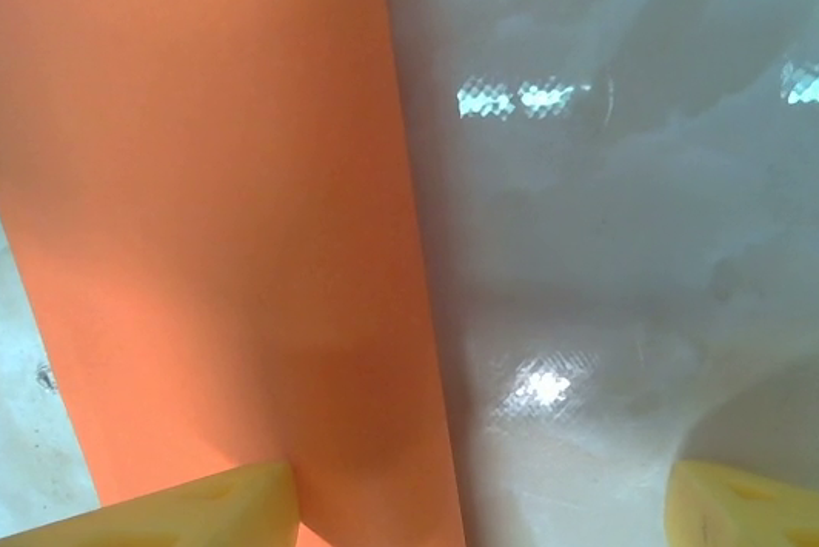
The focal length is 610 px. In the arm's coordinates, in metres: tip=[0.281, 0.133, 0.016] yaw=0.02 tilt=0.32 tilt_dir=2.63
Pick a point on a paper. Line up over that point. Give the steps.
Paper: at (217, 193)
Going straight down, the gripper lands at: (495, 461)
Offset right in the picture ≈ -0.042 m
Offset up in the picture ≈ 0.044 m
Picture right, in the arm's axes = (cos(yaw), sin(yaw)) = (cos(0.02), sin(0.02)) = (1.000, 0.020)
Picture up, in the arm's axes = (-sin(yaw), cos(yaw)) = (-0.020, 1.000)
Move = offset right × picture right + offset up × picture up = -0.042 × (1.000, 0.020) + 0.044 × (-0.020, 1.000) = (-0.043, 0.043) m
New position = tip + move = (0.281, 0.133) + (-0.043, 0.043) = (0.238, 0.176) m
Length of the move = √((-0.043)² + 0.043²) = 0.061 m
Already lined up (within 0.02 m)? 0.061 ≥ 0.02, so no
